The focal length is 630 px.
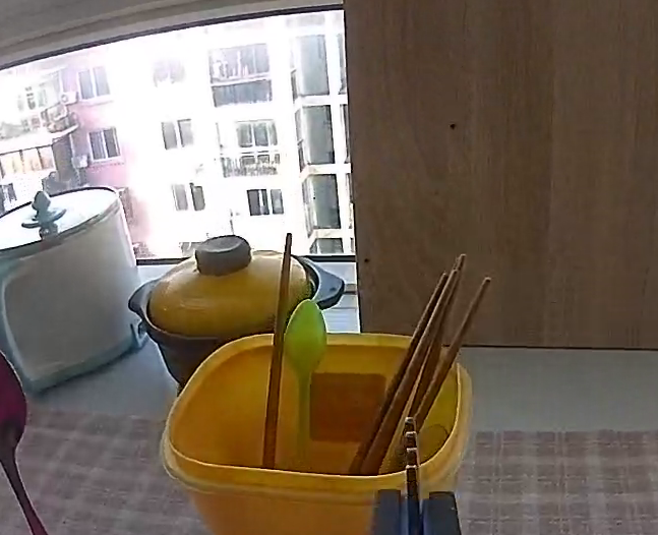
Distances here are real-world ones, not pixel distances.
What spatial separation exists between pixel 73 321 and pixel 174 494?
0.226 m

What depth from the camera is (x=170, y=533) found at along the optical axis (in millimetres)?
405

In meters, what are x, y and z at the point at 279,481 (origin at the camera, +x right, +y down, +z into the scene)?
(-0.022, 0.089, 0.252)

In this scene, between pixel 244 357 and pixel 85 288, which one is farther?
pixel 85 288

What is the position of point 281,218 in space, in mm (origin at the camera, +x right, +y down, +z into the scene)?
(-56, -58, 729)

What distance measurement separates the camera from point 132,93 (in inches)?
27.43

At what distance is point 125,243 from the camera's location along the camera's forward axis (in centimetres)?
63.0

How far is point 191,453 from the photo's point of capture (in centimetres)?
30.5

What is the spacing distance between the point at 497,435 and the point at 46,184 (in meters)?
0.645

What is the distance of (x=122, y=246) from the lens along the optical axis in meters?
0.625

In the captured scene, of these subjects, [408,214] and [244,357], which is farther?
[408,214]

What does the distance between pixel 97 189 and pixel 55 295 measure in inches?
6.26

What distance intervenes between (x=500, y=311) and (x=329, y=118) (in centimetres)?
27.8

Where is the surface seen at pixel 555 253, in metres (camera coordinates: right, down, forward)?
(0.202, -0.015, 0.536)

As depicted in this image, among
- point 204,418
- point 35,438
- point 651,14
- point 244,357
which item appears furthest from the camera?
point 35,438

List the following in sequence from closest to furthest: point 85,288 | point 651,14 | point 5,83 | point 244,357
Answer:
point 244,357
point 651,14
point 85,288
point 5,83

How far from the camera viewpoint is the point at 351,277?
0.696m

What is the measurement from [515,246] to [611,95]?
0.162m

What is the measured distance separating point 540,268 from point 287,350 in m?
0.292

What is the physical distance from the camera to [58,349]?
1.886 feet

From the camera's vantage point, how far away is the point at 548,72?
1.599ft

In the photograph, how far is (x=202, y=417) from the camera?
1.076 ft

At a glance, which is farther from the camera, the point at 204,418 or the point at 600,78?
the point at 600,78
